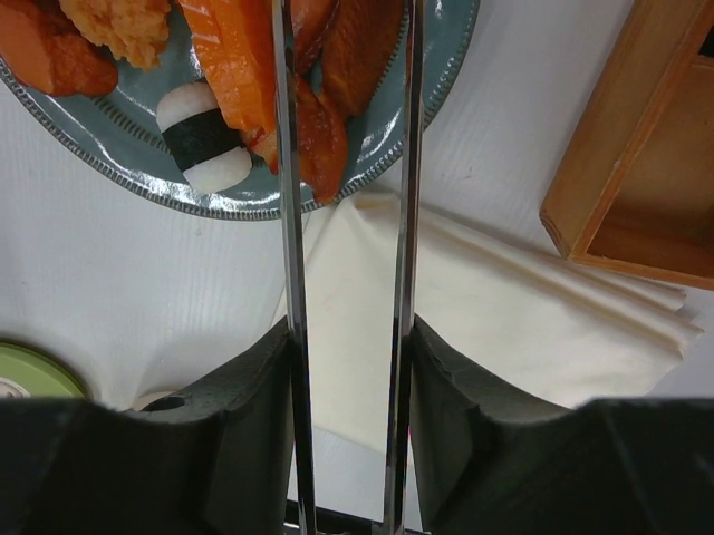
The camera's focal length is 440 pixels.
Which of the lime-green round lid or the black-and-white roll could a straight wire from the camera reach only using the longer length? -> the lime-green round lid
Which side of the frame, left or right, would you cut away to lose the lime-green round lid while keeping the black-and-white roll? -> left
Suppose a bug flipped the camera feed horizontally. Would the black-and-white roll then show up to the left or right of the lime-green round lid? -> left
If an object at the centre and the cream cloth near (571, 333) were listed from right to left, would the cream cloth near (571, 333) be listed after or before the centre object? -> before
